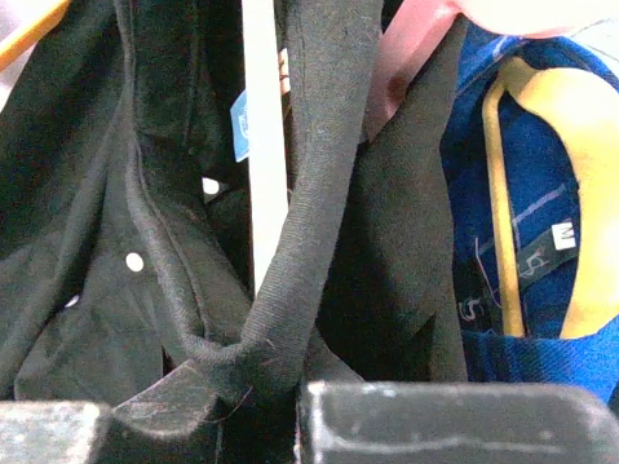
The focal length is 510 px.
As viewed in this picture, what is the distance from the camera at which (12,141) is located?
300 mm

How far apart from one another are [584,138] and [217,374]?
0.144 metres

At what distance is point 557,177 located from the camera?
0.641 ft

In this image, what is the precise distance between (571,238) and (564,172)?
0.025 m

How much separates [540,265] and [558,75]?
6.9 cm

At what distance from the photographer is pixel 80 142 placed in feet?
1.042

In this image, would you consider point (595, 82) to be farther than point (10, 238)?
No

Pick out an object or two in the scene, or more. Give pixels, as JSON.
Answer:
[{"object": "tan hanger", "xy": [579, 140]}]

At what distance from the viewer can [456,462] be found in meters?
0.031

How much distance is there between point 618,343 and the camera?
14.3 cm

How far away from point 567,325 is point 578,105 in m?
0.074

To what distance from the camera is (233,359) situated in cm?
8.3

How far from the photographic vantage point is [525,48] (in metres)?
0.202

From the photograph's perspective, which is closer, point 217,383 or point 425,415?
point 425,415

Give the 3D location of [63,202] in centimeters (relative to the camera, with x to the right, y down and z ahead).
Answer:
(-16.4, -2.0, 33.5)

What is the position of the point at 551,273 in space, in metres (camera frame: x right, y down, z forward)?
(0.091, 0.016, 0.193)

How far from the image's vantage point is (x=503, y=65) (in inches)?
8.27

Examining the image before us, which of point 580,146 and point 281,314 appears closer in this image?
point 281,314
